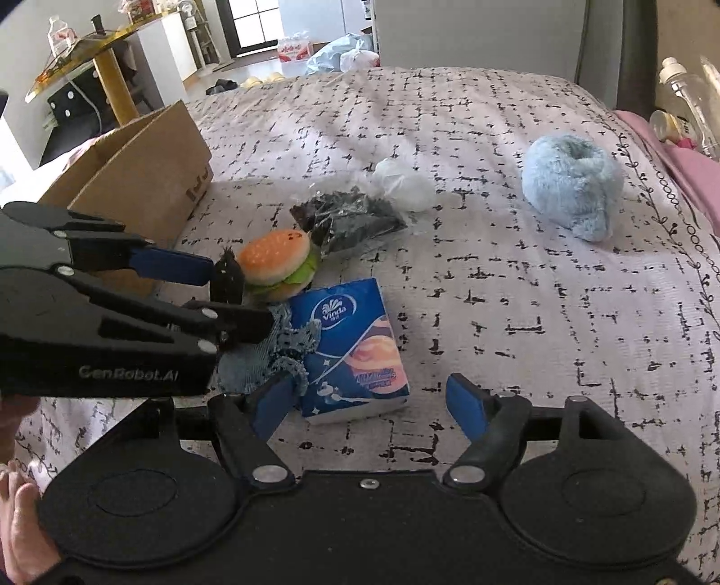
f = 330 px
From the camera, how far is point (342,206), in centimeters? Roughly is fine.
22cm
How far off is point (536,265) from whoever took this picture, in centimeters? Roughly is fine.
22cm
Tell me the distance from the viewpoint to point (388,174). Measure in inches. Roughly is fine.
10in
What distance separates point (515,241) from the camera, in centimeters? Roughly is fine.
24cm
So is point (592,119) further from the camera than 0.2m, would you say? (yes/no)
yes
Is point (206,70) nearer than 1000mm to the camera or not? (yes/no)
no
